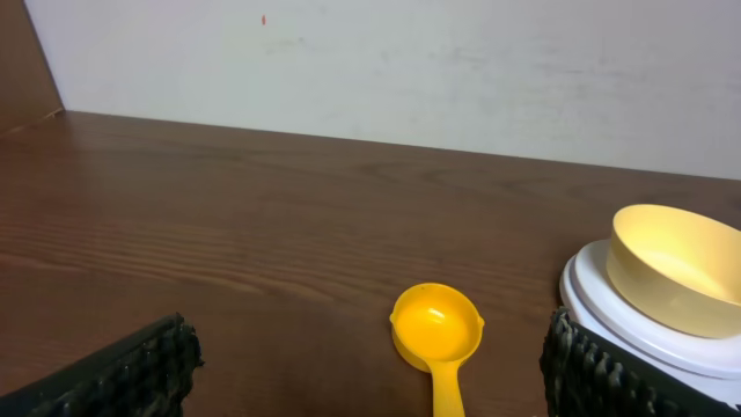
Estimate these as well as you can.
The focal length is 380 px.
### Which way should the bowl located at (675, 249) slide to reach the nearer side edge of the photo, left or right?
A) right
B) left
A

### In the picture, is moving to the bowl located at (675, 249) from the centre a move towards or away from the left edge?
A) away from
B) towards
A

